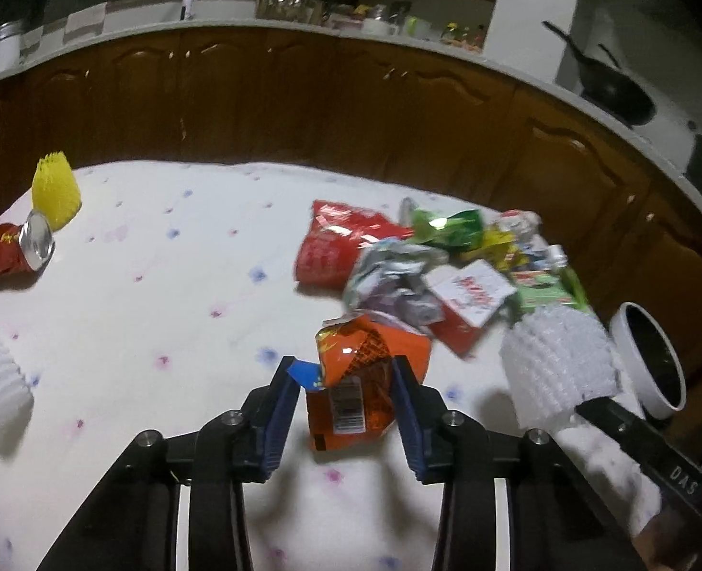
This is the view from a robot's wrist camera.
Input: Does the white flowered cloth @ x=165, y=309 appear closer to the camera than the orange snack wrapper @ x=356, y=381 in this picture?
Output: no
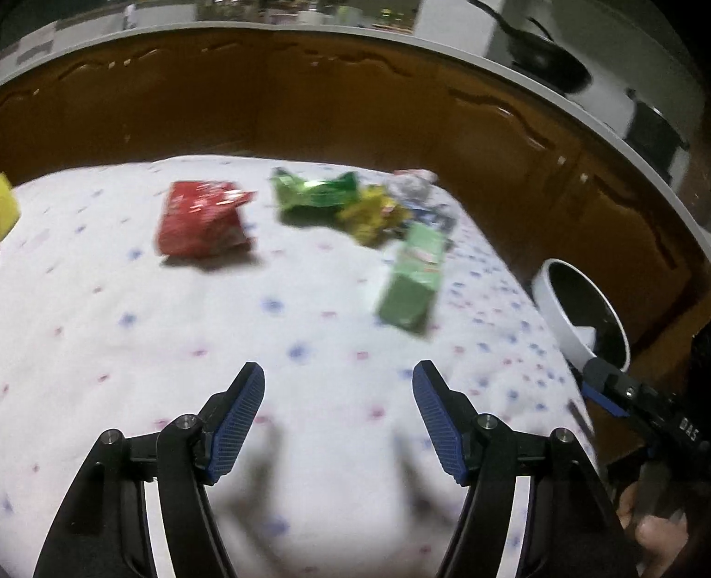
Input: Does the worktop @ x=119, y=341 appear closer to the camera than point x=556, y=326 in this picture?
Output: yes
